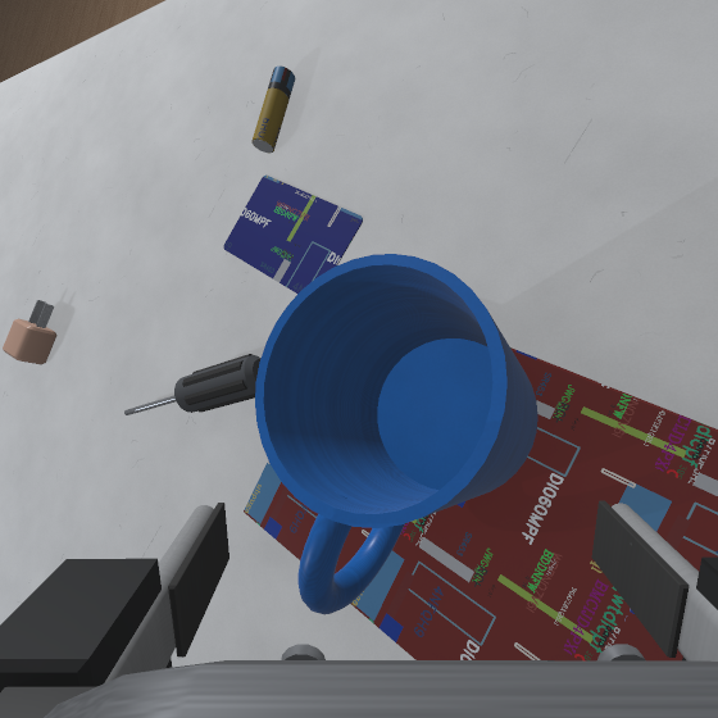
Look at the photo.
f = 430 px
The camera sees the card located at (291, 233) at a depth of 10.0 inches.
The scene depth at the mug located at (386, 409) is 7.4 inches.
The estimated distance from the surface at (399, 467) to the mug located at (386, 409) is 1.0 inches.
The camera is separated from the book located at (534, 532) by 6.2 inches.
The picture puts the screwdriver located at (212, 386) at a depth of 9.0 inches.
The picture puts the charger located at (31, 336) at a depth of 12.8 inches.
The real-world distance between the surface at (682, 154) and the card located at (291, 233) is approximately 7.4 inches.
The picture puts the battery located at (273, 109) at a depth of 10.5 inches.
